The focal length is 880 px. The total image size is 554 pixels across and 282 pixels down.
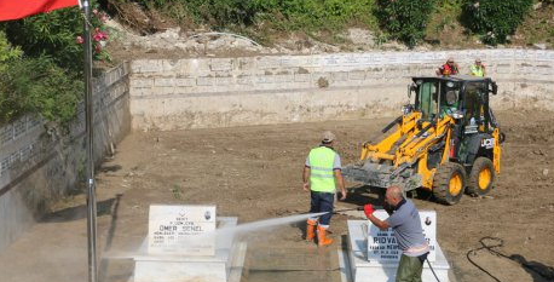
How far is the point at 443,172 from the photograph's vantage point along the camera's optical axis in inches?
622

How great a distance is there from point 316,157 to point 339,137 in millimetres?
9829

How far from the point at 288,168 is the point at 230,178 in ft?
5.04

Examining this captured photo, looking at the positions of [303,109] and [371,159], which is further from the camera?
[303,109]

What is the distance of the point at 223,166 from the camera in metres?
19.2

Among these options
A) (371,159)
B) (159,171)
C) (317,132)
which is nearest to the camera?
(371,159)

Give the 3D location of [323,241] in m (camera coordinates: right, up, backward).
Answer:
(0.71, -1.53, -13.43)

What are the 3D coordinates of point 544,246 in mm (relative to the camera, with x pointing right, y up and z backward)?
(4121, -1619, -13571)

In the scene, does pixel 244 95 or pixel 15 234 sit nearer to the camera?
pixel 15 234

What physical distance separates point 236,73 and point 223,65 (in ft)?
1.39

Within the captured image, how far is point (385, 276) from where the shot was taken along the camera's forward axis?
36.1 feet

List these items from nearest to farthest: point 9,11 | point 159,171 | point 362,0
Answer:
point 9,11, point 159,171, point 362,0

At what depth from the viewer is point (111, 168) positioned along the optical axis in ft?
61.5

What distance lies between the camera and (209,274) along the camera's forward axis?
10.9 metres

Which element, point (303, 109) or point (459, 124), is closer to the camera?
point (459, 124)

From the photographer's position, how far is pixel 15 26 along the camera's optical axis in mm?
16105

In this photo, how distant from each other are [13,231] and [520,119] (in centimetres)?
1655

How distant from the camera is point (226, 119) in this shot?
24.5 m

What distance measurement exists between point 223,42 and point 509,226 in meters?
14.6

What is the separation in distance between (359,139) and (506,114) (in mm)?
5997

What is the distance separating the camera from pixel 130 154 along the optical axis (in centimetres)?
2054

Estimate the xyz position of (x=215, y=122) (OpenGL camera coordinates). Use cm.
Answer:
(-169, 50, -2443)

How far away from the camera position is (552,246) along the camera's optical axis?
13571 mm
